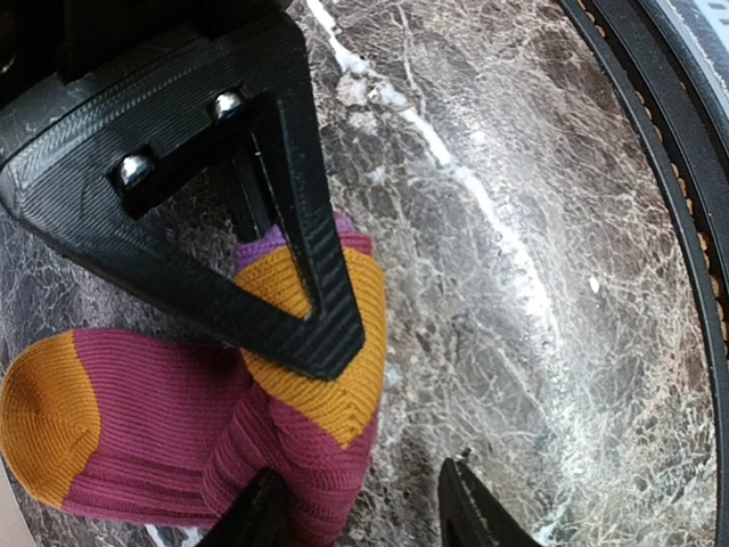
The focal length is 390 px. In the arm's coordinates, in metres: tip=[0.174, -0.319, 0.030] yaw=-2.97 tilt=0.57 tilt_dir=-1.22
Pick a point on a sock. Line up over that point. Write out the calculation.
Sock: at (297, 426)
Going straight down, the gripper lands at: (364, 482)
Error right in the image ~ -0.015 m
Error up in the image ~ 0.018 m
Image right, in the arm's axes = (cos(yaw), sin(yaw)) = (cos(-2.97), sin(-2.97)) = (-0.985, -0.171)
Image up, in the arm's axes = (-sin(yaw), cos(yaw)) = (0.171, -0.985)
Move = error right * image right + error up * image up = -0.015 * (-0.985, -0.171) + 0.018 * (0.171, -0.985) = (0.018, -0.015) m
Target = tip + move = (0.174, -0.319) + (0.018, -0.015) = (0.192, -0.334) m
Length of the move = sqrt(0.018**2 + (-0.015)**2) = 0.023 m
Lined up to begin with (within 0.02 m)? 0.023 >= 0.02, so no
